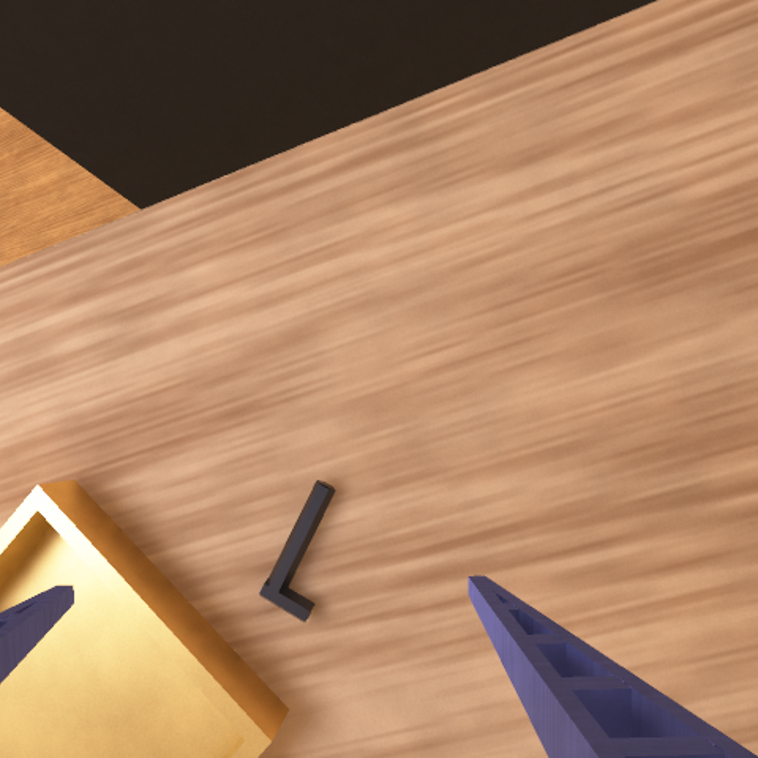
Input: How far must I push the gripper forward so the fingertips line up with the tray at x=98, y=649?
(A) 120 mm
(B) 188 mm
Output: A
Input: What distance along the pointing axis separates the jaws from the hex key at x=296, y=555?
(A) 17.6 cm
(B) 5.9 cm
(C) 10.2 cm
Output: C
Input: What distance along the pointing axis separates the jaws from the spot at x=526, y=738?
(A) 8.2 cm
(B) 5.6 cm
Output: A
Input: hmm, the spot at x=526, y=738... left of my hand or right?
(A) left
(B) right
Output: B
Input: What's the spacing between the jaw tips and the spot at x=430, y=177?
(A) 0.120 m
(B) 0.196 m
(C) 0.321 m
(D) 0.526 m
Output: B
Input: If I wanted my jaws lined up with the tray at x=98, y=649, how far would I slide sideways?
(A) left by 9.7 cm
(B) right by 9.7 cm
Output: A
